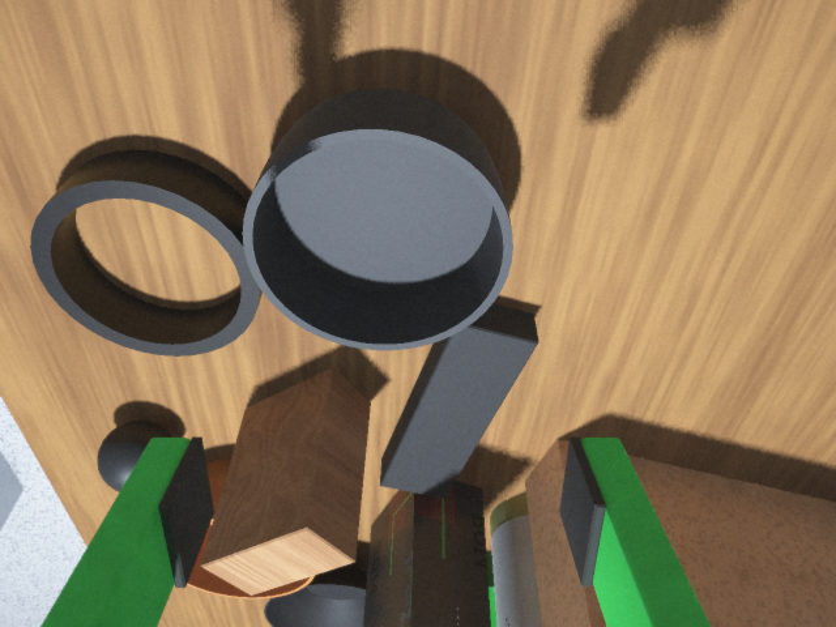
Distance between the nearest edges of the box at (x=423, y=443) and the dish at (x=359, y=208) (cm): 1.1 cm
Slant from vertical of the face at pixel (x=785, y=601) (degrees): 0°
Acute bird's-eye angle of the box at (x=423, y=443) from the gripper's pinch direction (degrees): 74°
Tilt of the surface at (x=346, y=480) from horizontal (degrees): 90°
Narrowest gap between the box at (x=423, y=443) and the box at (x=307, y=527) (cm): 1.8 cm
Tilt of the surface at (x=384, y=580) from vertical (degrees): 0°
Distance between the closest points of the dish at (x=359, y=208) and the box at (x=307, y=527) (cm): 5.6 cm
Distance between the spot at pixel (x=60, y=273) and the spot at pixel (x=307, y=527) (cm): 14.7 cm
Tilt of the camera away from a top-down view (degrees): 41°
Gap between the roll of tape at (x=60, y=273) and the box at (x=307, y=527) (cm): 5.4 cm
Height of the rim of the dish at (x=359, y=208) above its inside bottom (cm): 3.2 cm
